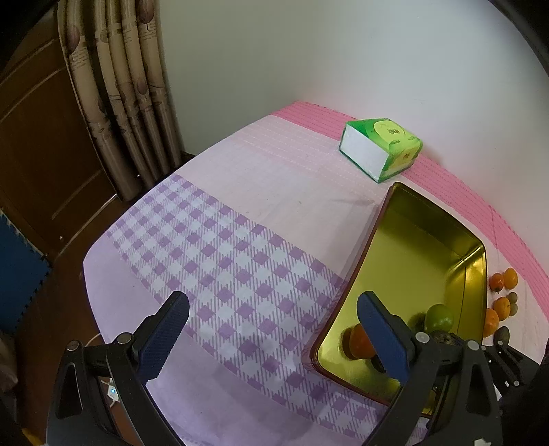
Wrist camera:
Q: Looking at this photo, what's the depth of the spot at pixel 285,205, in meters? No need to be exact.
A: 0.26 meters
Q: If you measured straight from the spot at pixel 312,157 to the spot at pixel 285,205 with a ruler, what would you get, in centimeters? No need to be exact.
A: 12 centimeters
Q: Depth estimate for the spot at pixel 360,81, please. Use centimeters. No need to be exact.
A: 36 centimeters
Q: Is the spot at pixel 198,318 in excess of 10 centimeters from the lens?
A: Yes
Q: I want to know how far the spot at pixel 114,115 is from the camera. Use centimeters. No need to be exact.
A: 57 centimeters
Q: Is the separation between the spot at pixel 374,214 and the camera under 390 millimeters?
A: Yes
